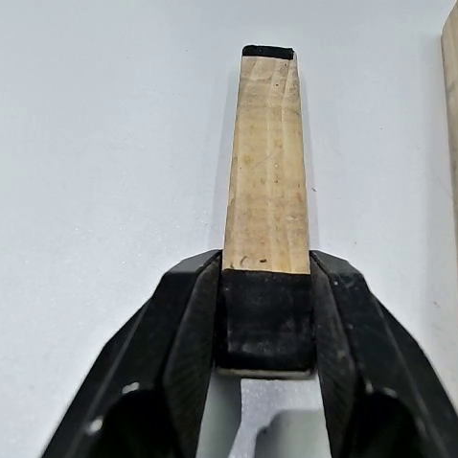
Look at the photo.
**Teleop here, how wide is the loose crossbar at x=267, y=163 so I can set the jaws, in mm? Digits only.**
28

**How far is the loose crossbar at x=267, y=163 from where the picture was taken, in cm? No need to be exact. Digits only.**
11

